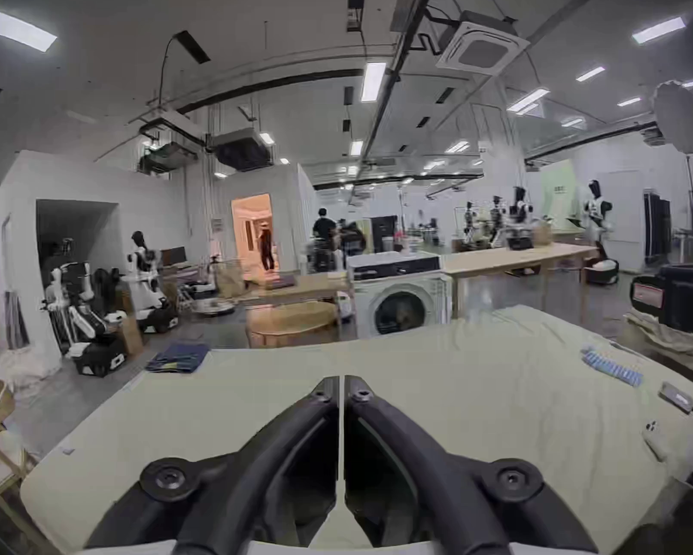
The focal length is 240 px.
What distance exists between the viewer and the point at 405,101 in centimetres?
638.7

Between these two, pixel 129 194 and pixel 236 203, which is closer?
pixel 129 194

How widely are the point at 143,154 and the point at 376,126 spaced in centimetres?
573.0

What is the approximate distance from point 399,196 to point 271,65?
5578mm

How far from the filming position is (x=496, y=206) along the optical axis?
4.728 m

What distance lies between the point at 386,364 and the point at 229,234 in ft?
20.860

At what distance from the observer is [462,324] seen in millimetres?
1077

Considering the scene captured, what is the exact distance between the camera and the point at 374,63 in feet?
8.354

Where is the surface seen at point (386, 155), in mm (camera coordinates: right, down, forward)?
(1434, -4253, 7802)

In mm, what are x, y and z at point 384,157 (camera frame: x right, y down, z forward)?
(1333, -4134, 7783)

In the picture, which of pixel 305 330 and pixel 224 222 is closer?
pixel 305 330

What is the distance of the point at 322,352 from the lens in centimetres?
102.4

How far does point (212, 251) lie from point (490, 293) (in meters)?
6.071

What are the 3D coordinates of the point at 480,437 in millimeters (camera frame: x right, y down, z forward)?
(315, 375, 439)

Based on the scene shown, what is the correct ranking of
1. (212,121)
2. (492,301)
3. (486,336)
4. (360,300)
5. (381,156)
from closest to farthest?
(486,336)
(360,300)
(492,301)
(212,121)
(381,156)

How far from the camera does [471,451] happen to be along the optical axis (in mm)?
409

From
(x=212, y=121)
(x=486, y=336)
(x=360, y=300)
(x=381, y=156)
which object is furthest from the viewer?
(x=381, y=156)

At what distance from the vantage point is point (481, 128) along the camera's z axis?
537.3cm

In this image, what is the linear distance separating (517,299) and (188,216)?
22.906 ft

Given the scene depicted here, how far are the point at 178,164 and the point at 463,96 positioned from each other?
8390mm

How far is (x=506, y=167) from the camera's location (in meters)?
5.250

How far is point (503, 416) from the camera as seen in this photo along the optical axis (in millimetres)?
479

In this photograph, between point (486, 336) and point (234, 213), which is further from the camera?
point (234, 213)
